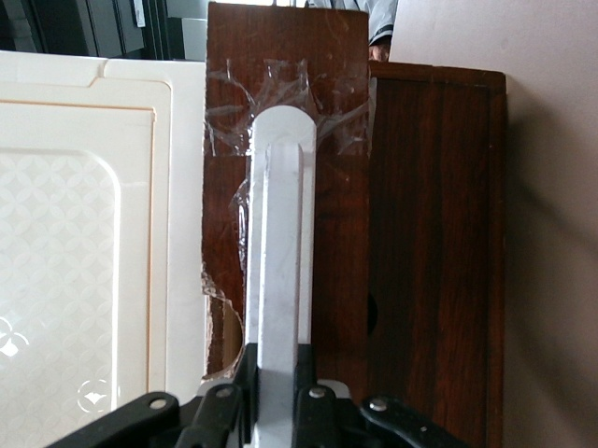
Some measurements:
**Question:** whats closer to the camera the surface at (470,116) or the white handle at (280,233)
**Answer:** Of the two, the surface at (470,116) and the white handle at (280,233), the one nearest the camera is the white handle at (280,233).

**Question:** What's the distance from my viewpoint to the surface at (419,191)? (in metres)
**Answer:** The distance from the camera to the surface at (419,191) is 0.253 metres.

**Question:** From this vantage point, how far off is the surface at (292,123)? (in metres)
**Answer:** From the viewpoint of this photo, the surface at (292,123) is 0.155 metres away.

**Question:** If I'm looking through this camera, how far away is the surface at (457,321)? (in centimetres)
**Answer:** The surface at (457,321) sits 25.5 centimetres from the camera.

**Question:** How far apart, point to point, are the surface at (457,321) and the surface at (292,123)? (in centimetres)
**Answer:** A straight line from the surface at (457,321) to the surface at (292,123) would be 18.8 centimetres long.

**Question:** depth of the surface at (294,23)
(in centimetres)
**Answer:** Relative to the camera, the surface at (294,23) sits at a depth of 17.1 centimetres.

